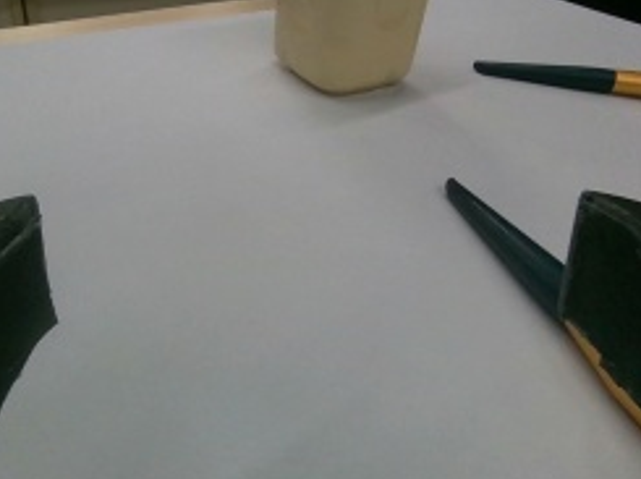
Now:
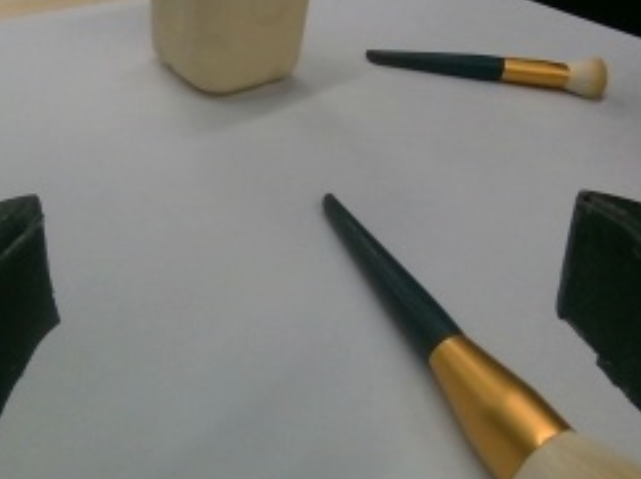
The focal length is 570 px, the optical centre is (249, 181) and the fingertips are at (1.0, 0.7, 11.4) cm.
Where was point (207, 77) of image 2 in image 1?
[328, 77]
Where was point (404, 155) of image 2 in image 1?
[518, 153]
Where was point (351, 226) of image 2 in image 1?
[478, 207]
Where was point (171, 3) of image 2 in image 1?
[298, 8]
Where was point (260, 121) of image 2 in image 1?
[374, 119]
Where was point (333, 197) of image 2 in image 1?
[455, 181]
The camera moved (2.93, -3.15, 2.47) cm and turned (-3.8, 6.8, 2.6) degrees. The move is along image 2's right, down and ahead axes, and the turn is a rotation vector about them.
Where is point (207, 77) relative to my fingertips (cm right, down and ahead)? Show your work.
Match in image 1: (328, 77)
Lens distortion: small
Corrected for the turn = (328, 77) rotated by (3.8, -6.8, -2.6) degrees = (255, 37)
Disparity in x = 255 − 207 = 48 px
Pixels from centre = 255 − 249 = 6 px
Depth = (focal length × move right − pixels from centre × move ahead) ÷ disparity = (570 × 2.93 − 6 × 2.47) ÷ 48 = (1670.1 − 14.82) ÷ 48 = 1655.28 ÷ 48 = 34.5 cm
Right of the camera = (x − centre x) × depth ÷ focal length = (207 − 249) × 34.5 ÷ 570 = -2.5 cm
Down from the camera = (y − centre y) × depth ÷ focal length = (77 − 181) × 34.5 ÷ 570 = -6.3 cm
Offset = (right, down, depth) − fingertips = (-2.5, -6.3, 34.5) − (1.0, 0.7, 11.4) = (-3.5, -7.0, 23.1) cm
Between the fingers? no
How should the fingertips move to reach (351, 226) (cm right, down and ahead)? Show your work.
Match in image 1: (478, 207)
Lens distortion: small
Corrected for the turn = (478, 207) rotated by (3.8, -6.8, -2.6) degrees = (403, 160)
Disparity in y = 160 − 226 = -66 px
Pixels from centre = 160 − 181 = -21 px
Depth = (focal length × move down − pixels from centre × move ahead) ÷ disparity = (570 × (-3.15) − (-21) × 2.47) ÷ (-66) = (-1795.5 − (-51.87)) ÷ (-66) = -1743.63 ÷ (-66) = 26.4 cm
Right of the camera = (x − centre x) × depth ÷ focal length = (351 − 249) × 26.4 ÷ 570 = 4.7 cm
Down from the camera = (y − centre y) × depth ÷ focal length = (226 − 181) × 26.4 ÷ 570 = 2.1 cm
Offset = (right, down, depth) − fingertips = (4.7, 2.1, 26.4) − (1.0, 0.7, 11.4) = (3.7, 1.4, 15.0) cm
Between the fingers? no
